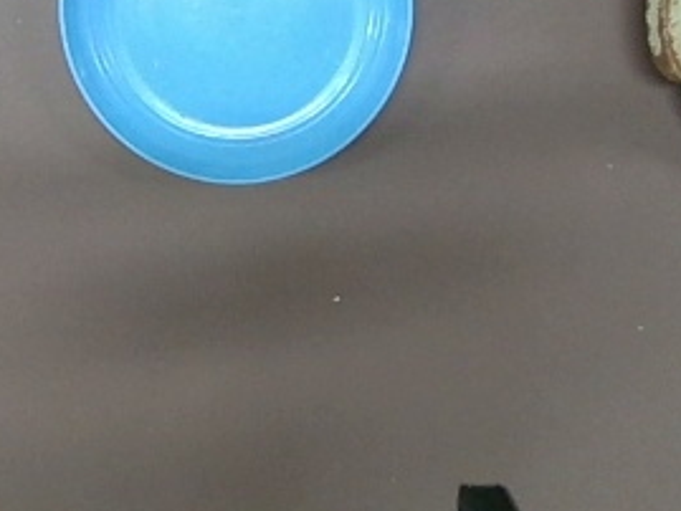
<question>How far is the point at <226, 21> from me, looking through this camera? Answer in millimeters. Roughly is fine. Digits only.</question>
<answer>555</answer>
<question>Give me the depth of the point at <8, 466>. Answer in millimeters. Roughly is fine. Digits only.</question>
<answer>636</answer>
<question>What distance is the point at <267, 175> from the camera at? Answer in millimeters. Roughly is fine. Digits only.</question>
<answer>572</answer>
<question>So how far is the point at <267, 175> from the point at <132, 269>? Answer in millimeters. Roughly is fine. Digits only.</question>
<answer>107</answer>
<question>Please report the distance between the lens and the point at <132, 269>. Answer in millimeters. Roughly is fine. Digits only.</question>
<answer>603</answer>
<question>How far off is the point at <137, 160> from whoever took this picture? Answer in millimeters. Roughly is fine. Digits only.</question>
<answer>583</answer>
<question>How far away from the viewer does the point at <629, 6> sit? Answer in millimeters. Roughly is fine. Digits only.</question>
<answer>585</answer>
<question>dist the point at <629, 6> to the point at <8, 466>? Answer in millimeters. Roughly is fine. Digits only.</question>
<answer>481</answer>
